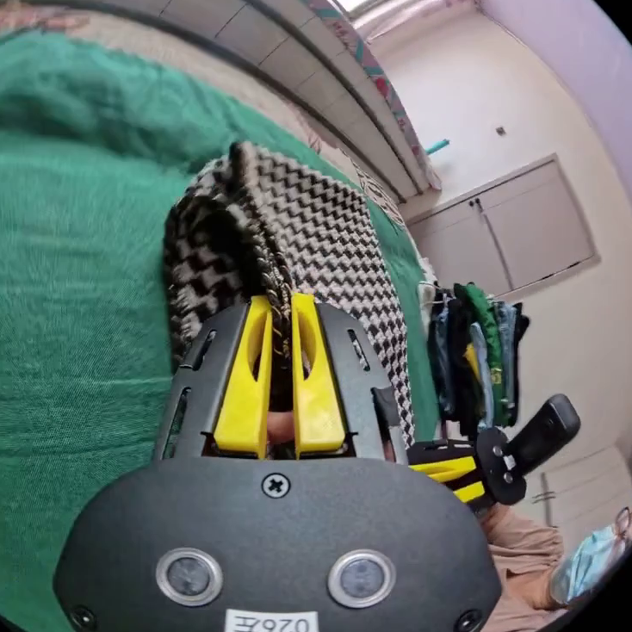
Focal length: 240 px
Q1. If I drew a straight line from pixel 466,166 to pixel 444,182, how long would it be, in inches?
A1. Around 13.4 inches, point to point.

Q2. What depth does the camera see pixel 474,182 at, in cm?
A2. It's 224.1 centimeters away.

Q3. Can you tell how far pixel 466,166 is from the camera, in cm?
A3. Roughly 224.2 centimeters.

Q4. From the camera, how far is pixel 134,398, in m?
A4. The camera is 0.137 meters from pixel 134,398.

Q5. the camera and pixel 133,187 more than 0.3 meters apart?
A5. no

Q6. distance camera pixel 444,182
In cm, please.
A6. That's 244.0 centimeters.

